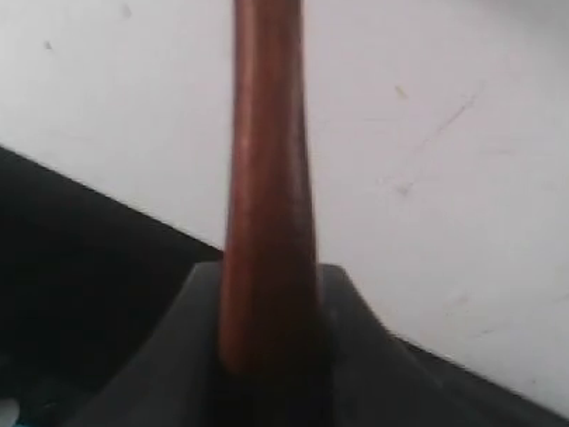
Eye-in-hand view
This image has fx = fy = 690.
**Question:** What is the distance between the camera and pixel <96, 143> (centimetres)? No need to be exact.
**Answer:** Roughly 29 centimetres

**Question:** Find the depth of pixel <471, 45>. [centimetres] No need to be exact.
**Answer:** Roughly 26 centimetres

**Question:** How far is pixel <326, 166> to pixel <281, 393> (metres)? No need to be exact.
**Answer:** Roughly 0.19 metres

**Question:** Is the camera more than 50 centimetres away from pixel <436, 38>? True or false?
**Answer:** False

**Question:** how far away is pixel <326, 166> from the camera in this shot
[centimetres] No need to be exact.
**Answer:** Roughly 28 centimetres

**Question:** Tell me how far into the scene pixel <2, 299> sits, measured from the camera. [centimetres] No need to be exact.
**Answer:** Roughly 32 centimetres

